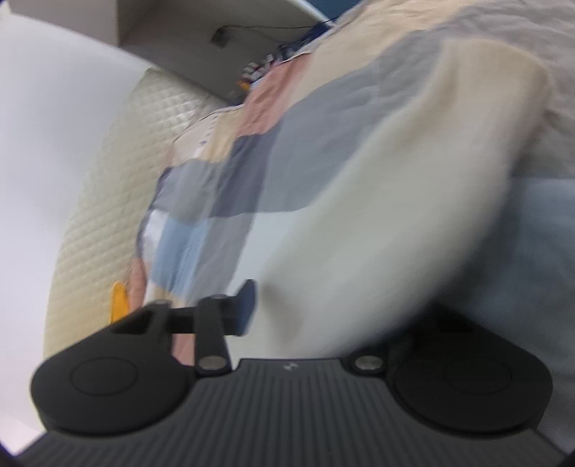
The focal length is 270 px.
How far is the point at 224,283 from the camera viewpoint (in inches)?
13.10

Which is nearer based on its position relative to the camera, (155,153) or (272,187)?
(272,187)

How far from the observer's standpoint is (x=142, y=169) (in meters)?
1.00

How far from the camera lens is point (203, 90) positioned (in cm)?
113.9

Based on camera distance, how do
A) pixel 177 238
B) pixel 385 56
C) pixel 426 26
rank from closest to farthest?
pixel 426 26 → pixel 385 56 → pixel 177 238

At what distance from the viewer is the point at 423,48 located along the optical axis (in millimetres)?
132

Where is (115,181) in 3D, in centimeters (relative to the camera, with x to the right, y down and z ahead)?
(-76.5, -17.3, 95.1)

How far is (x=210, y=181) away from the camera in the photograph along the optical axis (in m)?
0.60

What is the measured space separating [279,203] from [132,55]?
1368mm

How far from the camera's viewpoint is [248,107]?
0.54 m

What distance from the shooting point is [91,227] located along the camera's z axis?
2.950ft

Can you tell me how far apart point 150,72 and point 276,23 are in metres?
0.66

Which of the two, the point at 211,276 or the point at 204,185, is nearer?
the point at 211,276

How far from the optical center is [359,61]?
21.3cm

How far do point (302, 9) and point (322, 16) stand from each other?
98mm

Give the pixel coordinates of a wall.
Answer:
(54, 125)

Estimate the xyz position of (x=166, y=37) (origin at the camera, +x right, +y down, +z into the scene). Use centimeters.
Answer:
(-67.0, -97.1, 104.1)

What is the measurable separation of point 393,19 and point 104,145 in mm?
1204
